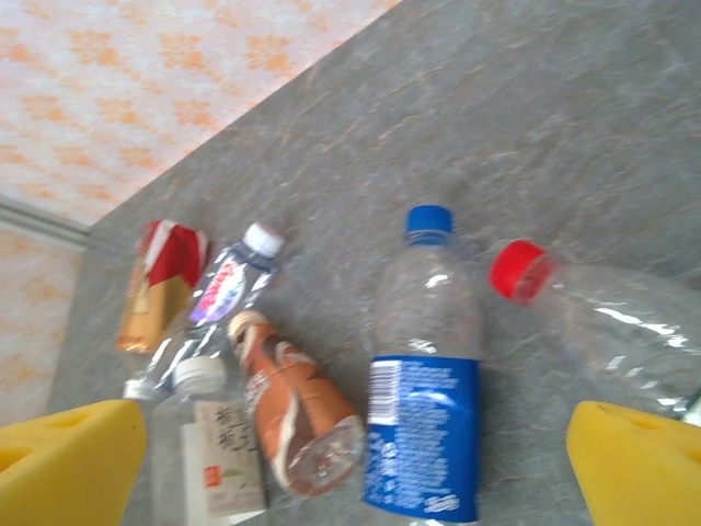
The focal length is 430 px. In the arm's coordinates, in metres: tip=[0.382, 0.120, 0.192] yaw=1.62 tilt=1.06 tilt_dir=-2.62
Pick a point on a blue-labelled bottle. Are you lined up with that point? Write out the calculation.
Blue-labelled bottle: at (422, 470)
Going straight down, the gripper lands at: (572, 441)
Gap right in the picture: about -0.057 m
Gap up in the picture: about -0.013 m
Picture right, in the arm's axes = (cos(yaw), sin(yaw)) = (cos(1.62), sin(1.62)) = (-0.049, 0.999)
Picture up, in the arm's axes = (-sin(yaw), cos(yaw)) = (-0.999, -0.049)
Move = gap right * picture right + gap up * picture up = -0.057 * (-0.049, 0.999) + (-0.013) * (-0.999, -0.049) = (0.016, -0.056) m
Target = tip + move = (0.382, 0.120) + (0.016, -0.056) = (0.398, 0.064) m
Distance to move = sqrt(0.016^2 + (-0.056)^2) = 0.058 m
Lined up (within 0.02 m)? 0.058 >= 0.02, so no
